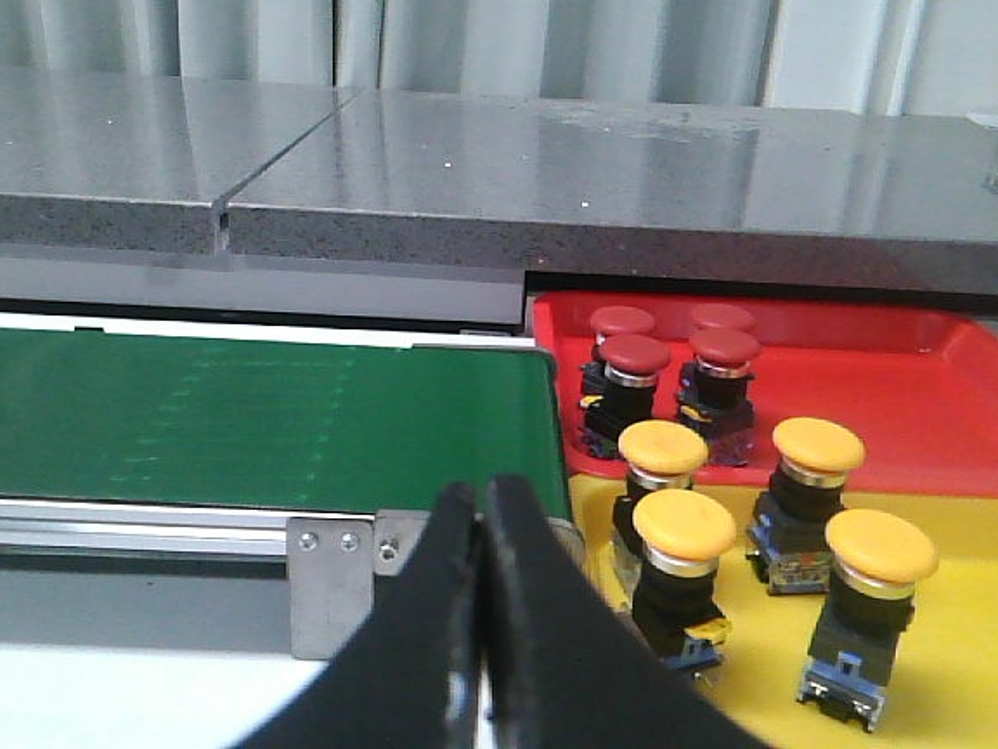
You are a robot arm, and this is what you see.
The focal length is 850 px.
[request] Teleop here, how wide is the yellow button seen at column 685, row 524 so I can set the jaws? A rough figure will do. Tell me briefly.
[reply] 37 mm or so.
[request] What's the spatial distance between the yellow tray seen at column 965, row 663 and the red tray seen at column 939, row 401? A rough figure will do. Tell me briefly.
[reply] Straight line: 252 mm.
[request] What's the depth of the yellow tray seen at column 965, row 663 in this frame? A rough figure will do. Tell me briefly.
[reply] Maybe 359 mm.
